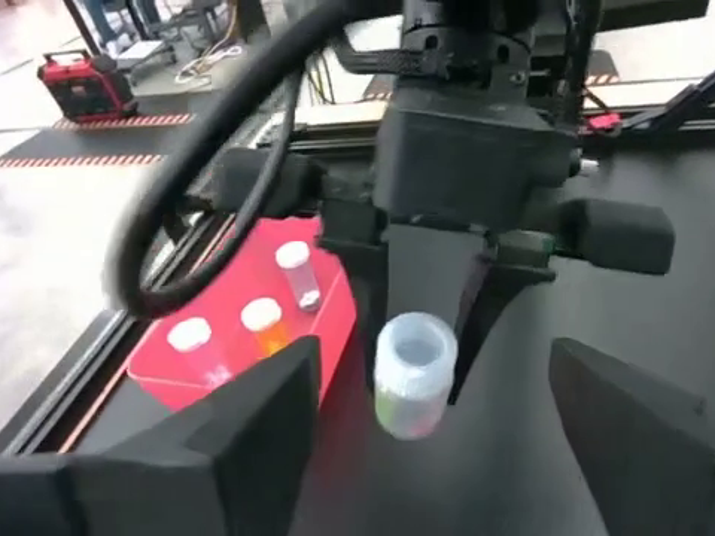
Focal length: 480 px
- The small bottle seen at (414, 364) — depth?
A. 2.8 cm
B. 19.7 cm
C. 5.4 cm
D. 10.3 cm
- B. 19.7 cm
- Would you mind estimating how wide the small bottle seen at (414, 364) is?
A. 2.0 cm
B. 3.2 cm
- B. 3.2 cm
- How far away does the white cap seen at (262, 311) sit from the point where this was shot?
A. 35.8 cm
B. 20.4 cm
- A. 35.8 cm
